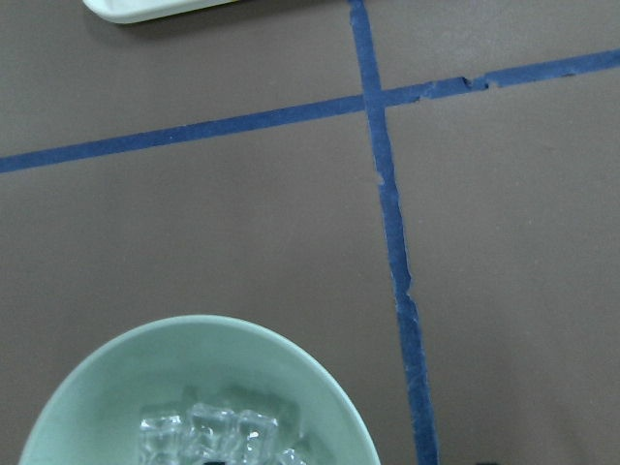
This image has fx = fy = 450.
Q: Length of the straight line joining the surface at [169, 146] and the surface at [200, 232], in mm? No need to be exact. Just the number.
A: 55
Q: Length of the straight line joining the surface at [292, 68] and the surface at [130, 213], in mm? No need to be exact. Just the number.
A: 121
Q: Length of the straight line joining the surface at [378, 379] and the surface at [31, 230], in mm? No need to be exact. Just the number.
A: 207
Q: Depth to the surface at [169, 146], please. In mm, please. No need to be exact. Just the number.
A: 252
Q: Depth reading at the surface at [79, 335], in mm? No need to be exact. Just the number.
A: 235
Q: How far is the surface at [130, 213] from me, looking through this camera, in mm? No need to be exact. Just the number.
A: 247
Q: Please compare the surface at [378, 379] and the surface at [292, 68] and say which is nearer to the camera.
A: surface at [378, 379]
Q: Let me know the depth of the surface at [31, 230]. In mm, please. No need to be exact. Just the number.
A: 253
